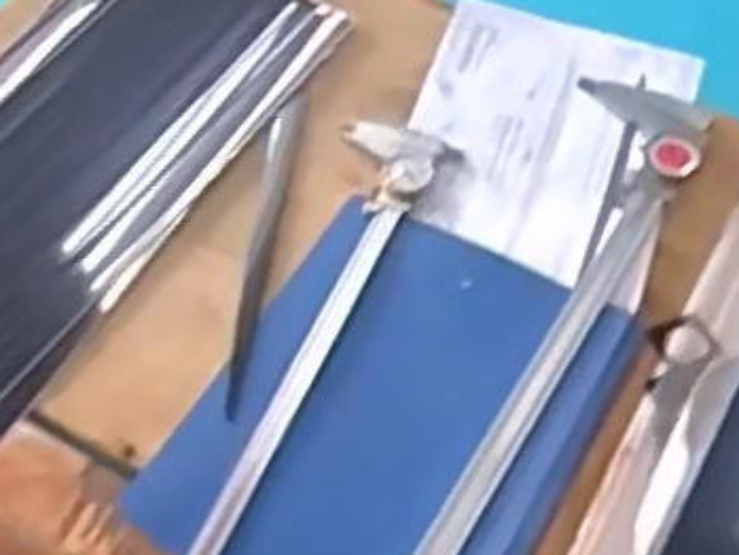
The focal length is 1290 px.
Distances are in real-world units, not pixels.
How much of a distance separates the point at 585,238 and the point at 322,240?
196 millimetres

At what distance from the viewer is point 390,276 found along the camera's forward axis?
94.3cm

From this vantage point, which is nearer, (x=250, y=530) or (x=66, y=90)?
(x=250, y=530)

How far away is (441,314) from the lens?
3.038 ft

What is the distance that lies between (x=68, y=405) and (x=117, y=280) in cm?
10.7

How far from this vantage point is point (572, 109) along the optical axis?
1031 mm

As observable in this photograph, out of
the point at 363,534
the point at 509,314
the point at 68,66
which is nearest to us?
the point at 363,534

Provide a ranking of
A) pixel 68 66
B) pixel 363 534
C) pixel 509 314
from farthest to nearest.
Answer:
pixel 68 66 > pixel 509 314 > pixel 363 534

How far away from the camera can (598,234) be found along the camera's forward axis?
3.160 feet

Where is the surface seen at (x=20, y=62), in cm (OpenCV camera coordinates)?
(-29.0, -17.8, 105.4)

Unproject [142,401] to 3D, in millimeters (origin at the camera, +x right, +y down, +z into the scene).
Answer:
(-154, 84, 877)

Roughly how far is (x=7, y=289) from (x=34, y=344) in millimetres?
49

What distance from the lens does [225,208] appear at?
3.215ft

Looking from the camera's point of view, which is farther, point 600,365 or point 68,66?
point 68,66

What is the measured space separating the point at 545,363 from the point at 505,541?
0.448ft

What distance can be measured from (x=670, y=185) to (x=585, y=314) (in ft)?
0.45

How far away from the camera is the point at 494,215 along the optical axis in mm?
973

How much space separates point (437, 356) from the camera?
90.7cm

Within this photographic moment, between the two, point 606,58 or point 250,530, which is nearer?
point 250,530

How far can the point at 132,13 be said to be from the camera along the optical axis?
3.516 feet

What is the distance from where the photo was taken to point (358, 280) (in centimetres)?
94.3

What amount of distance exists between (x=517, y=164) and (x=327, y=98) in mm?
167

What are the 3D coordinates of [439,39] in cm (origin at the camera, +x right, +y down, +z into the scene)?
(5.8, -19.6, 105.4)
